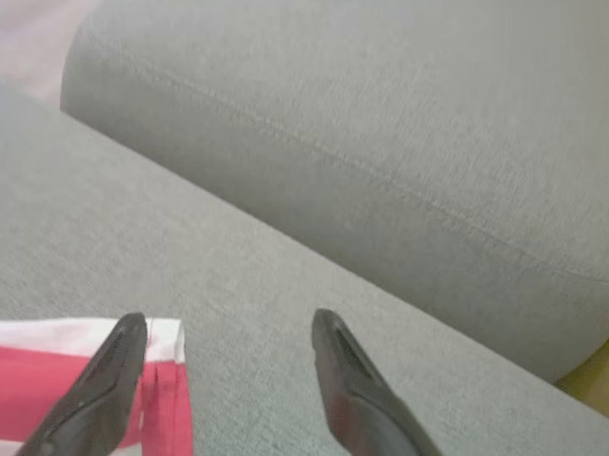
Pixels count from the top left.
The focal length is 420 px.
how far the surface at (496, 279) from the surface at (531, 427)
[1] 0.033 m [2] 0.154 m [3] 0.015 m [4] 0.071 m
Answer: [2]
So is the surface at (531, 427) further from the camera than 0.5 m, would you say?
[1] Yes [2] No
Answer: [2]
Depth estimate for the surface at (519, 211), please.
[1] 0.352 m [2] 0.101 m [3] 0.657 m [4] 0.189 m
Answer: [1]
Is it the surface at (292, 421) or the surface at (496, 279) that's closer to the camera?
[1] the surface at (292, 421) [2] the surface at (496, 279)
Answer: [1]
Give me the range from the camera to the surface at (583, 215).
[1] 0.369 m [2] 1.156 m [3] 0.790 m [4] 0.540 m
Answer: [1]
